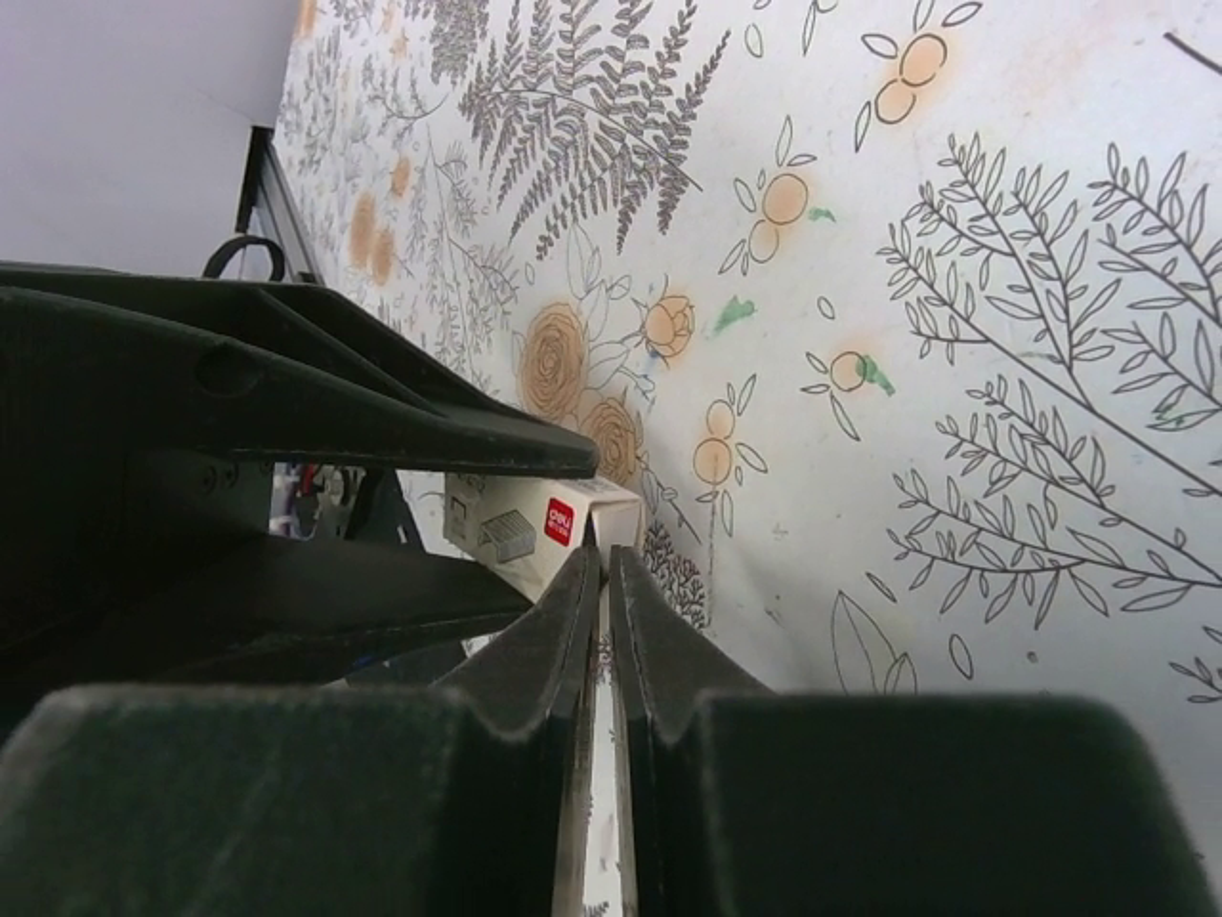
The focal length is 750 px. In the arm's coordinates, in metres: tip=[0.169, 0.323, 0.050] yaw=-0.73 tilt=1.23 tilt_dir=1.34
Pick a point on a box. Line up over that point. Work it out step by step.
Box: pixel (520, 526)
Where the gripper would land: (739, 560)
Error right in the image: about -0.026 m
Error up in the image: about 0.008 m
Image right, in the arm's axes = (cos(yaw), sin(yaw)) = (cos(-0.73), sin(-0.73)) = (0.745, -0.667)
Image up, in the arm's axes = (-sin(yaw), cos(yaw)) = (0.667, 0.745)
Move = error right * image right + error up * image up = -0.026 * (0.745, -0.667) + 0.008 * (0.667, 0.745) = (-0.014, 0.023) m
Target = tip + move = (0.169, 0.323) + (-0.014, 0.023) = (0.155, 0.346) m
Distance to move = sqrt((-0.014)^2 + 0.023^2) = 0.027 m
Already lined up (within 0.02 m)? 0.027 >= 0.02, so no
